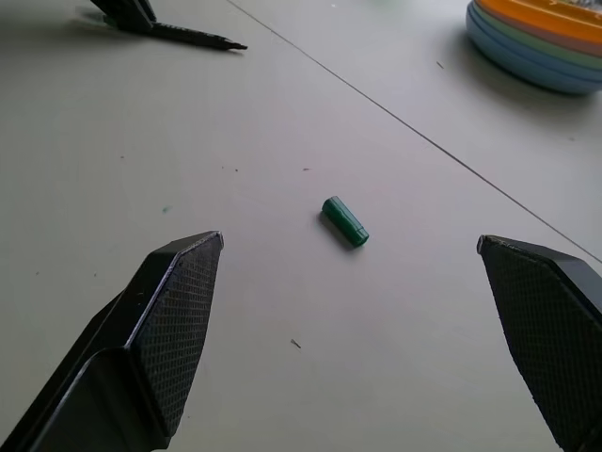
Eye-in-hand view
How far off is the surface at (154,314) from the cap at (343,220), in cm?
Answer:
About 16.1 cm
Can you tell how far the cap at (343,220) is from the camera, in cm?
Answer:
About 21.5 cm
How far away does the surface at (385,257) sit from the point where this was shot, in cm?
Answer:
About 21.1 cm
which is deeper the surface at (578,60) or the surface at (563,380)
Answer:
The surface at (578,60)
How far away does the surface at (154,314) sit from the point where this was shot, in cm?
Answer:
About 6.3 cm
